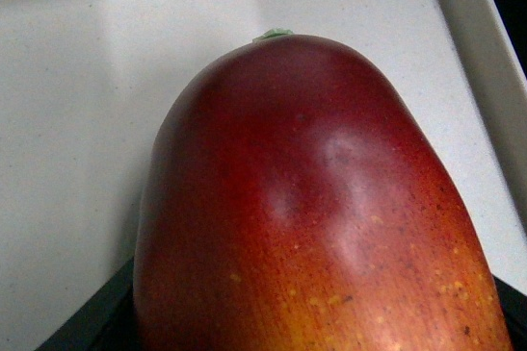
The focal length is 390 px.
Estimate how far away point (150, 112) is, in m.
0.115
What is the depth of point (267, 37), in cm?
9.0
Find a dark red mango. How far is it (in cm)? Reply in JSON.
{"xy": [309, 252], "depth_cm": 5.9}
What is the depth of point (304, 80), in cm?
7.0
